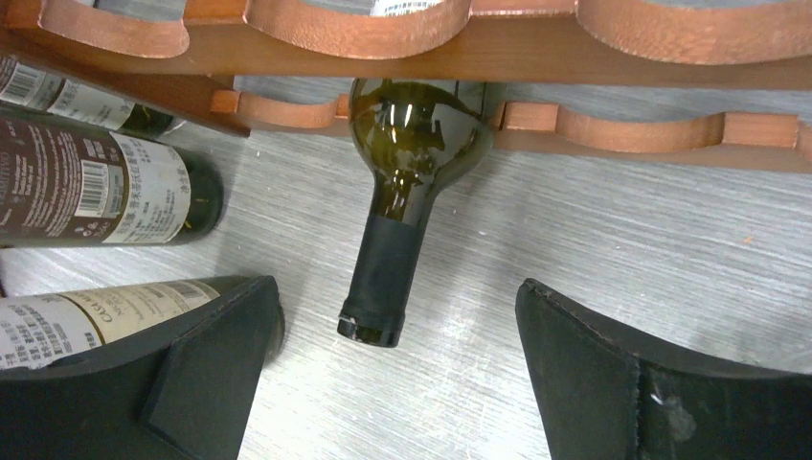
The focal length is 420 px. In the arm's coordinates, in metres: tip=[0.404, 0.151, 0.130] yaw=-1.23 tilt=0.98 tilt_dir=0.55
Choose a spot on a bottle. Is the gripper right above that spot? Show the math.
Bottle: pixel (406, 144)
Spot straight below the gripper: (449, 277)
Gap right in the image ≈ -0.004 m
Gap up in the image ≈ 0.061 m
Image right, in the arm's axes = (cos(yaw), sin(yaw)) = (cos(-1.23), sin(-1.23)) = (0.334, -0.942)
Image up, in the arm's axes = (-sin(yaw), cos(yaw)) = (0.942, 0.334)
Move = gap right * image right + gap up * image up = -0.004 * (0.334, -0.942) + 0.061 * (0.942, 0.334) = (0.056, 0.024) m
New position = tip + move = (0.404, 0.151) + (0.056, 0.024) = (0.460, 0.175) m
Length of the move = sqrt(0.056^2 + 0.024^2) = 0.061 m
Lined up (within 0.02 m)? 0.061 >= 0.02, so no
